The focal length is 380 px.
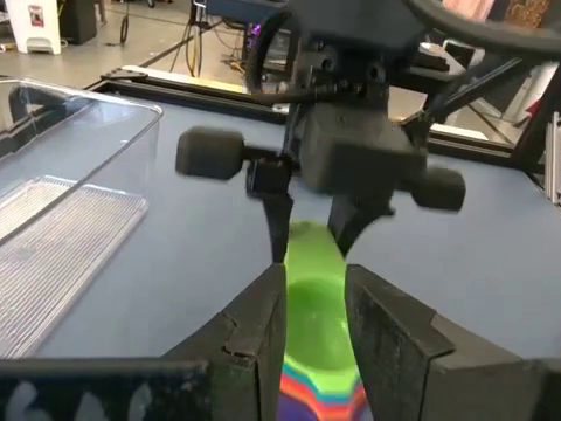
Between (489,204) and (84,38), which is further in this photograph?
(84,38)

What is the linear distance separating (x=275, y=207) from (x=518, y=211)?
0.456 meters

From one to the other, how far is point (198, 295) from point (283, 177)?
0.439 feet

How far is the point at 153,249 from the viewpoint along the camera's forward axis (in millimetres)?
348

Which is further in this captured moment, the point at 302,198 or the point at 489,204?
the point at 489,204

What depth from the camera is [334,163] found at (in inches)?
7.26

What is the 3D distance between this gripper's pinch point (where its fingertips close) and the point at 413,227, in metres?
0.377

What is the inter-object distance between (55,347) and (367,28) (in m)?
0.270

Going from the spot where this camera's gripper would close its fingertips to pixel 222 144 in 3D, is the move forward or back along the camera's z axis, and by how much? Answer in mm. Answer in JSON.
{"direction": "forward", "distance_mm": 123}

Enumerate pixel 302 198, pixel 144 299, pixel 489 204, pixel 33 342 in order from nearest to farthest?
pixel 33 342
pixel 144 299
pixel 302 198
pixel 489 204

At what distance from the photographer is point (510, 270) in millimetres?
414

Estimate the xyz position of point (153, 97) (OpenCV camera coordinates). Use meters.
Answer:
(-0.223, -0.198, 0.666)

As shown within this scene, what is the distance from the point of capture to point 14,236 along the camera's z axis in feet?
0.604

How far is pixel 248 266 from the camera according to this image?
351 mm

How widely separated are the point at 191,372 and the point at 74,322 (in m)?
0.282

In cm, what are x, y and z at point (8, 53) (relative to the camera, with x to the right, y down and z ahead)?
(-249.1, -144.1, 346.4)

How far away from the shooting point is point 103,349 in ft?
0.844

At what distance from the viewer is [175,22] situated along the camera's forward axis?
17.472ft

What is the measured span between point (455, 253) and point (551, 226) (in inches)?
8.15

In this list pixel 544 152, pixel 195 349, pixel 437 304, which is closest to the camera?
pixel 195 349

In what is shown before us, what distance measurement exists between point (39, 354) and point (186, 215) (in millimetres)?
188

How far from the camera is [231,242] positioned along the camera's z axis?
0.375m

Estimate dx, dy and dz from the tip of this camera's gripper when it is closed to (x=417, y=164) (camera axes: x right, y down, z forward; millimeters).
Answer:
(57, -43, 78)

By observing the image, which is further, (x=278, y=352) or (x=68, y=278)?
(x=68, y=278)

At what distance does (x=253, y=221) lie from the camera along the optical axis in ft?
1.347

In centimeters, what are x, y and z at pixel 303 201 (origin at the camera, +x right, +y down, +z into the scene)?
(2.8, -1.1, 46.2)

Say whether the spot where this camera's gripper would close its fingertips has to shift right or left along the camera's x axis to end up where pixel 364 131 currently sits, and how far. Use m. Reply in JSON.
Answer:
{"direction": "right", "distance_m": 0.032}
